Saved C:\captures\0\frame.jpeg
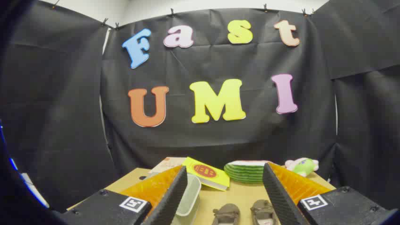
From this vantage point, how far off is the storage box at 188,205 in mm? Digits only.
442
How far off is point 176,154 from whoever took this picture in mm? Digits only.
1039
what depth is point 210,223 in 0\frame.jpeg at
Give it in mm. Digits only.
421
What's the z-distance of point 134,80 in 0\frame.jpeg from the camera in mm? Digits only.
1141
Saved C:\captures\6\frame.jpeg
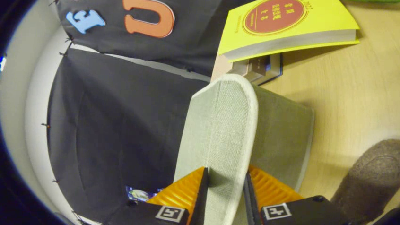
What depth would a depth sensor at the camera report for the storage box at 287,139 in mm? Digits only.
164
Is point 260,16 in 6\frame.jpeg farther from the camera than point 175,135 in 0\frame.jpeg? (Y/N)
N.
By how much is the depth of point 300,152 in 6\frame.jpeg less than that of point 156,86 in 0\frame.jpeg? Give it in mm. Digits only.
927
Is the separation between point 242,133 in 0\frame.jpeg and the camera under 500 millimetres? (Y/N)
N.
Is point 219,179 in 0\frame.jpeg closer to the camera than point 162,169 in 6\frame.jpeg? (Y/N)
Y.
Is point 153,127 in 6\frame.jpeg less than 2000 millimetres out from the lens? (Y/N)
Y.
